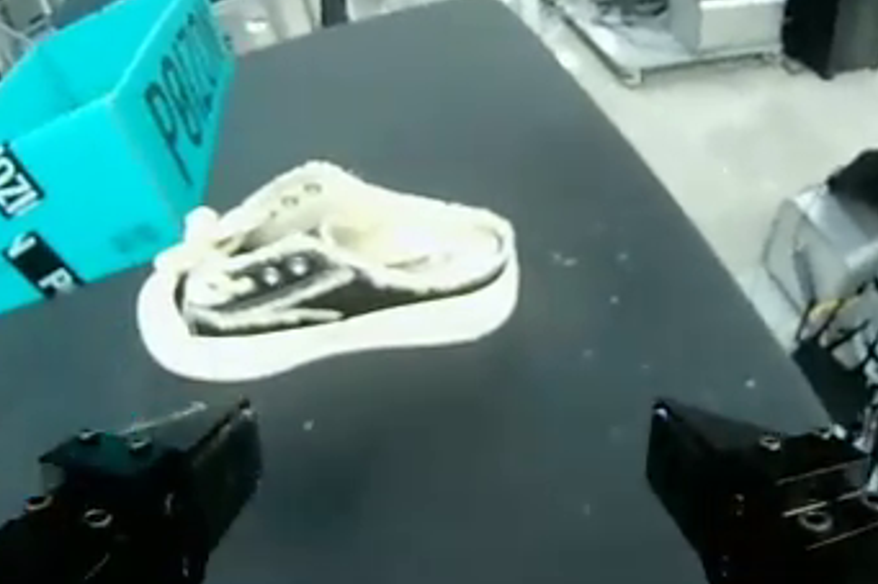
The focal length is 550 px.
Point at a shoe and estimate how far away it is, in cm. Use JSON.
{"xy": [328, 263], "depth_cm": 27.9}
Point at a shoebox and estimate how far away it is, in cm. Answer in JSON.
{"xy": [70, 173], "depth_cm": 35.7}
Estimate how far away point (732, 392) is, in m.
0.274
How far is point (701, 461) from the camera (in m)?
0.080
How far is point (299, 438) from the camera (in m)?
0.298
